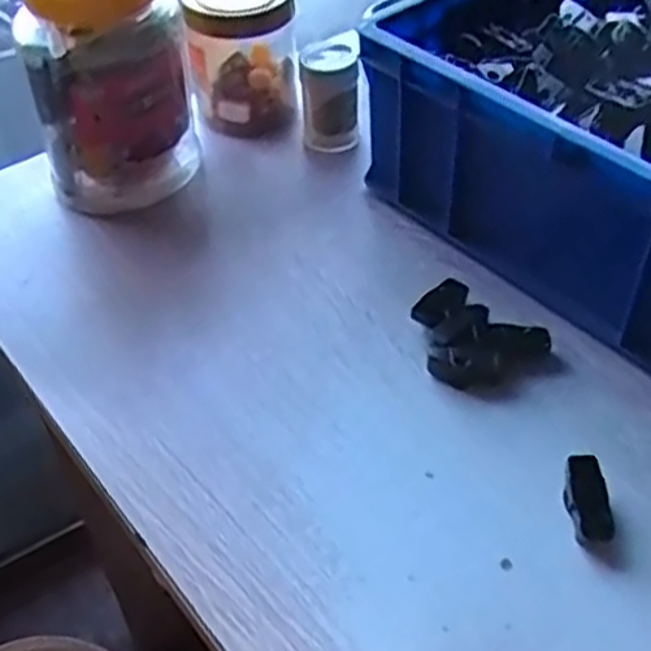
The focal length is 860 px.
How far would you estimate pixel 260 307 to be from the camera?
57.8 cm

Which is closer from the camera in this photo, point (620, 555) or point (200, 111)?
point (620, 555)

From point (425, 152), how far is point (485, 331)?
141mm

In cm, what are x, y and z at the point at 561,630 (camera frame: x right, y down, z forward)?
(11.5, 14.9, 41.1)

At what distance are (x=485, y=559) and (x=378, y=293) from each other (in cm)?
21.0

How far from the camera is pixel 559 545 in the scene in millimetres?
441

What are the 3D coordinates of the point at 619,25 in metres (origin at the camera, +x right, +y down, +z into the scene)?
(0.186, -0.189, 0.554)

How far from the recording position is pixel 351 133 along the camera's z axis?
0.690 meters

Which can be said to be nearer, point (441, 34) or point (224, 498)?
point (224, 498)

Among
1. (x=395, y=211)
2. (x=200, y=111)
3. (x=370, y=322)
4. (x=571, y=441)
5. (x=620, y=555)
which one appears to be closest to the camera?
(x=620, y=555)

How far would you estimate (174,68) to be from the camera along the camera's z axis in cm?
61.4

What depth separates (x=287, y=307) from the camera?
1.889ft

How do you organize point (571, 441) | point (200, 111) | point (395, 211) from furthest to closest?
point (200, 111) > point (395, 211) > point (571, 441)

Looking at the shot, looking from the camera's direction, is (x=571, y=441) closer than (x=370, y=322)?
Yes

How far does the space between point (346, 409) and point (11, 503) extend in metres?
1.069

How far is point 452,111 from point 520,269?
11.1cm

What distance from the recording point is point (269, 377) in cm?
52.9

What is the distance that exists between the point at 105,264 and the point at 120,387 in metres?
0.130

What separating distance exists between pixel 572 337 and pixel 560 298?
0.028 m

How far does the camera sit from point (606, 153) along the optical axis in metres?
0.472

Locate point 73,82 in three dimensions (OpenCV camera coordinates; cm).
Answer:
(-16.9, -16.3, 58.4)

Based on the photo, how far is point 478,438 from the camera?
494mm

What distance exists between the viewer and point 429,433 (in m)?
0.497
